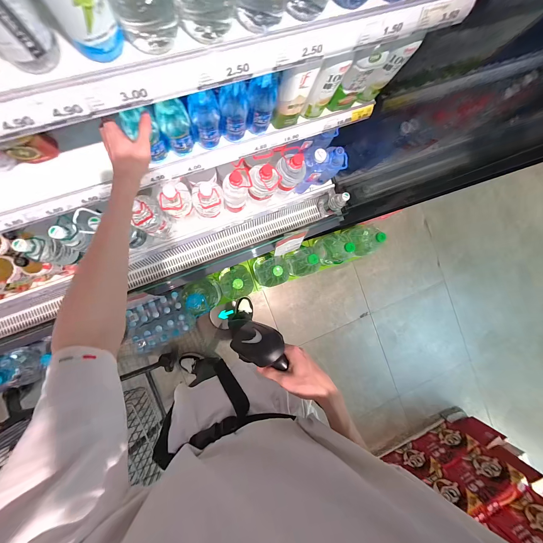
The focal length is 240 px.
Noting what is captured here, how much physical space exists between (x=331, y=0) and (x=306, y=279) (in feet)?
4.035

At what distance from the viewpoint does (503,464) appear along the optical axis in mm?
1291

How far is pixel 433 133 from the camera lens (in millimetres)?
950

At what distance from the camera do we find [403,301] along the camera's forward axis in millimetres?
1623

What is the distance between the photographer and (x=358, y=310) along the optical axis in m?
1.557

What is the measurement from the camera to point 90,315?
0.980ft

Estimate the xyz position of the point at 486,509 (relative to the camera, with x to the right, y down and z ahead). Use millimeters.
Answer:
(1002, 1112, 1132)

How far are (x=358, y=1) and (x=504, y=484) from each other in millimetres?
1983

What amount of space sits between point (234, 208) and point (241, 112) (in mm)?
407

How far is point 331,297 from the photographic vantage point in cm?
153.4

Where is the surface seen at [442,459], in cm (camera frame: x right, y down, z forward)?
(96.8, 106.4, 137.1)

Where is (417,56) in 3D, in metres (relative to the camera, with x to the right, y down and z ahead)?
(0.335, -0.493, 0.555)

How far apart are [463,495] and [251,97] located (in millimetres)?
1905

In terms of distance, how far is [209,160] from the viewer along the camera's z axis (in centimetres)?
64.8

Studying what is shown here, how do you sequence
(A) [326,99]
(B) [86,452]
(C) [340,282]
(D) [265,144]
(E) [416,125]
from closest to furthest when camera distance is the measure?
1. (B) [86,452]
2. (A) [326,99]
3. (D) [265,144]
4. (E) [416,125]
5. (C) [340,282]

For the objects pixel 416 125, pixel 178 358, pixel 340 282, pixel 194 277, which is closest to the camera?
pixel 416 125

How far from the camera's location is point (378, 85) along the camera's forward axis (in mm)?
603

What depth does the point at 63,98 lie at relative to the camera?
0.319m

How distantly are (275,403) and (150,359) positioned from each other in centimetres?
108.9

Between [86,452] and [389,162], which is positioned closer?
[86,452]

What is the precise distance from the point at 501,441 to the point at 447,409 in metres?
0.291

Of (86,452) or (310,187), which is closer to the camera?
(86,452)
